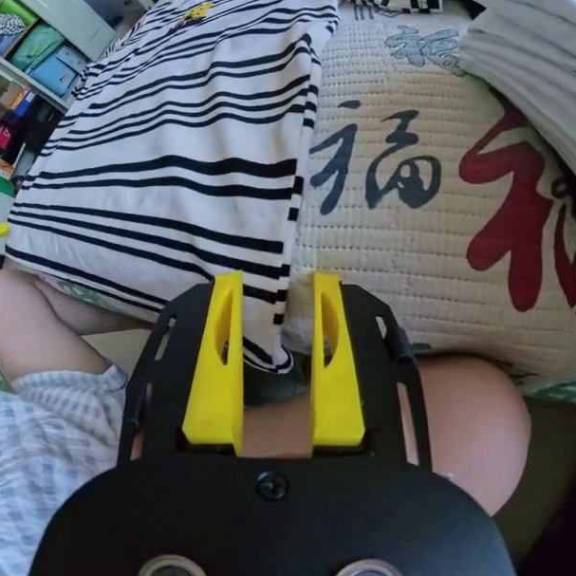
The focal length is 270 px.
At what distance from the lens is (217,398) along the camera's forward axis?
6.7cm

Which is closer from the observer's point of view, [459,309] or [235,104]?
[459,309]

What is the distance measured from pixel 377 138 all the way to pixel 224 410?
0.19m

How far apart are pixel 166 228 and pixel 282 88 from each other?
0.16m

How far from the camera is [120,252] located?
22.6 centimetres

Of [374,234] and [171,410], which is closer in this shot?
[171,410]

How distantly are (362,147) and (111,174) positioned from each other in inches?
10.38

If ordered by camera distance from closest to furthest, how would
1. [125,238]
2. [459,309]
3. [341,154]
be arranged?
[459,309], [341,154], [125,238]

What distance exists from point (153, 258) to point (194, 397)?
0.18m

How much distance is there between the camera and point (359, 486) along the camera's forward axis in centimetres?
4.5

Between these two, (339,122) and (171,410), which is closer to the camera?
(171,410)

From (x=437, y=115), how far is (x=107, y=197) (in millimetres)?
320

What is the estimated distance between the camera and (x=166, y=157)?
21.5cm

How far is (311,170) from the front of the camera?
17.7 centimetres

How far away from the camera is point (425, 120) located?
159 millimetres

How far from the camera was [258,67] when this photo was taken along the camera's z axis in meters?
0.21

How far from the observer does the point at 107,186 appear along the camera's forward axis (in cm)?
24.1

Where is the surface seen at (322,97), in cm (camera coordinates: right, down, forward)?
(3.0, -15.9, 18.9)

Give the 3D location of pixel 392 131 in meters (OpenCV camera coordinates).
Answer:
(0.076, -0.111, 0.165)

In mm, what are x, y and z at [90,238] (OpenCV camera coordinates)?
(-218, -53, 243)

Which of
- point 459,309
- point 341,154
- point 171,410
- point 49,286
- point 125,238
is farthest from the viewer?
point 49,286

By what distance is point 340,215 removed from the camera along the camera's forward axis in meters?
0.17

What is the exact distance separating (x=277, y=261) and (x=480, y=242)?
0.422 feet
